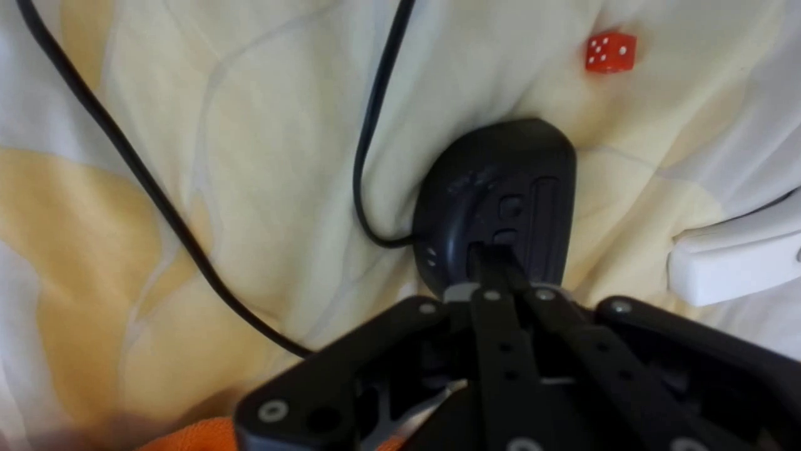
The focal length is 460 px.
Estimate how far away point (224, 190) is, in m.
0.192
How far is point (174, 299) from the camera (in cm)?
20.5
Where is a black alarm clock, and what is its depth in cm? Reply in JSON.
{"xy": [447, 194], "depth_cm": 19.3}
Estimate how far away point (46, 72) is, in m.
0.160
